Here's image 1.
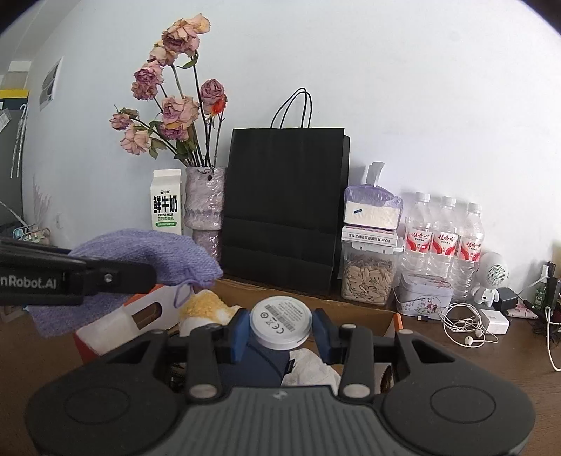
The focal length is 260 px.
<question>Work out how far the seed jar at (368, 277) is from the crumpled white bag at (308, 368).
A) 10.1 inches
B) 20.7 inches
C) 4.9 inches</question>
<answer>A</answer>
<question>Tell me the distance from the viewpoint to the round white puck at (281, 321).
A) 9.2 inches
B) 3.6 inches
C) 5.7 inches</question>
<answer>C</answer>
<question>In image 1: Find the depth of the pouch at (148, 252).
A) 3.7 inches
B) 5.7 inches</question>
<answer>B</answer>
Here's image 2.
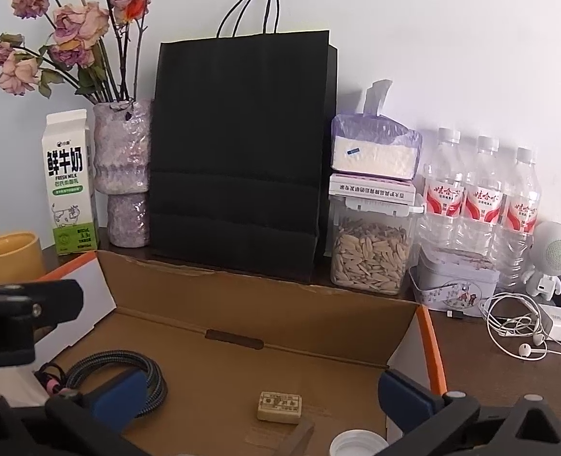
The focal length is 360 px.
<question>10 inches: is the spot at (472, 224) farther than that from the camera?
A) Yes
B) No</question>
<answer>A</answer>
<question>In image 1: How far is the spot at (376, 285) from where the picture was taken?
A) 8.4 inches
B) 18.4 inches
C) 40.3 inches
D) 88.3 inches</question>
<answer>B</answer>
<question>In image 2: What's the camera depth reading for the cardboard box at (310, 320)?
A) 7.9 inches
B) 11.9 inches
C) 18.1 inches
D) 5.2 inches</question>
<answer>B</answer>
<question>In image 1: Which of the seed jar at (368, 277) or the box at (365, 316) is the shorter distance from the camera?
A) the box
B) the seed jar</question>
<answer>A</answer>
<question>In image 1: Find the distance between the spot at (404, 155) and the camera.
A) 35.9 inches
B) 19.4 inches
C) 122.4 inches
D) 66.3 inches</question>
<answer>B</answer>
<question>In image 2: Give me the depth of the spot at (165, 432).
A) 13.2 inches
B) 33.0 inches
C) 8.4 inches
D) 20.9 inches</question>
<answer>C</answer>
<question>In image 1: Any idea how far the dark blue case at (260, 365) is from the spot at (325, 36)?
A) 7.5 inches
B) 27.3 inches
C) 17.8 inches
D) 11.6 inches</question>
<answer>B</answer>
